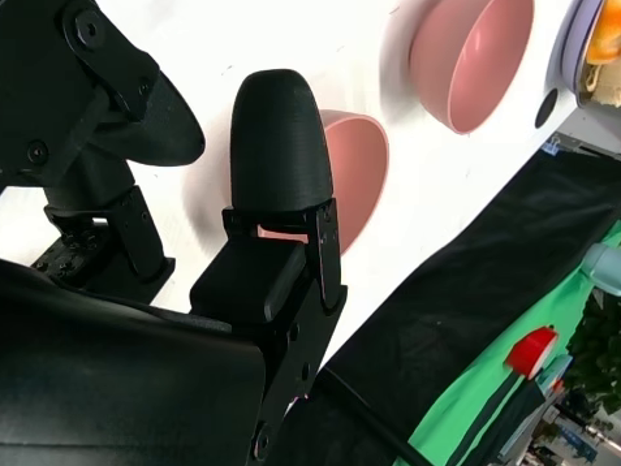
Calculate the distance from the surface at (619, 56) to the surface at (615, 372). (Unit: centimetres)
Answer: approx. 297.8 cm
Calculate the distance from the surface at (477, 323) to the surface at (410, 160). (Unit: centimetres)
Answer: approx. 44.2 cm
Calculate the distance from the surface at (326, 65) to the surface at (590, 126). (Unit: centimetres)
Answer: approx. 153.7 cm
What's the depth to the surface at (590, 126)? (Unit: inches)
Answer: approx. 64.0 in
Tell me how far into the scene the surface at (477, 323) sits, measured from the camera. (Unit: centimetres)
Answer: approx. 86.5 cm
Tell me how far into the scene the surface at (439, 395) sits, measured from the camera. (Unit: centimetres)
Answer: approx. 81.3 cm
